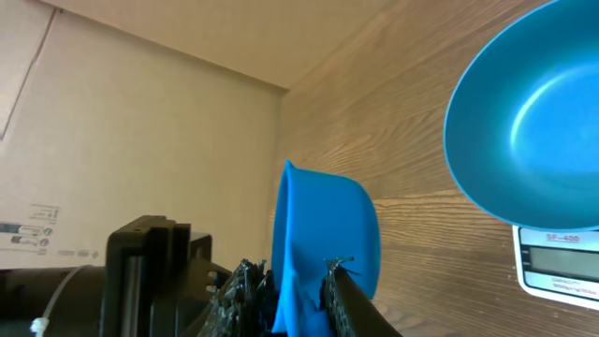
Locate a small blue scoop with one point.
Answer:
(322,248)

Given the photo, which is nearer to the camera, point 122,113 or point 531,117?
point 531,117

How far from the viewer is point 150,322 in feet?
0.405

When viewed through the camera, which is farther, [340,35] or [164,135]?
[164,135]

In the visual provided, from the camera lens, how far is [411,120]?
0.467 meters

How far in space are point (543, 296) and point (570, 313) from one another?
0.021 m

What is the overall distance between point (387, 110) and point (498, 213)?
0.323 metres

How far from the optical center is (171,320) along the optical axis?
0.393ft

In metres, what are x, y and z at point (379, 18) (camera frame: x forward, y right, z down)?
(0.591, 0.161, -0.291)

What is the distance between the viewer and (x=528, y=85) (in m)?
0.274

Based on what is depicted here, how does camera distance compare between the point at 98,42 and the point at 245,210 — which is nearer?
the point at 98,42

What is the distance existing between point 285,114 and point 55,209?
0.640 metres

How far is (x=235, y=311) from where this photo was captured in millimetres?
62

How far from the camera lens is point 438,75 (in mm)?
434

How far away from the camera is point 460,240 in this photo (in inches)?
14.19

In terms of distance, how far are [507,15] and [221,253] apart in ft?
2.625

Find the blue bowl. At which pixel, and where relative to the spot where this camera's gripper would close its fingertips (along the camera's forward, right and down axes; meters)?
[533,122], offset (0.179, 0.215, -0.076)

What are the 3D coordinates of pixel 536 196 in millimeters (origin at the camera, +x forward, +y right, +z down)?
(250, 199, 24)

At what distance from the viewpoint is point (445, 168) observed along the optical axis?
1.298 feet
